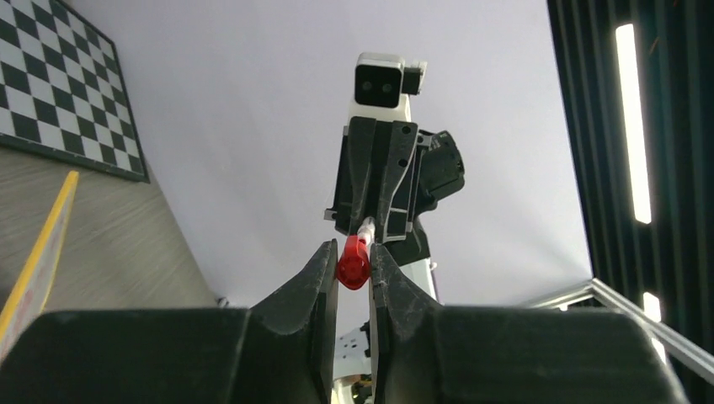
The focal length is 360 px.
What's the 3D distance the spot at pixel (607, 100) to the spot at pixel (392, 95)?
Answer:
It comes to 8.2 feet.
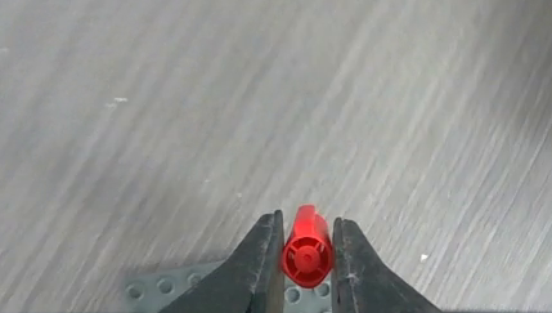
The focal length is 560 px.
What's the 3D distance the spot at pixel (263, 72) to the spot at pixel (450, 57)?
Answer:
It comes to 0.3 feet.
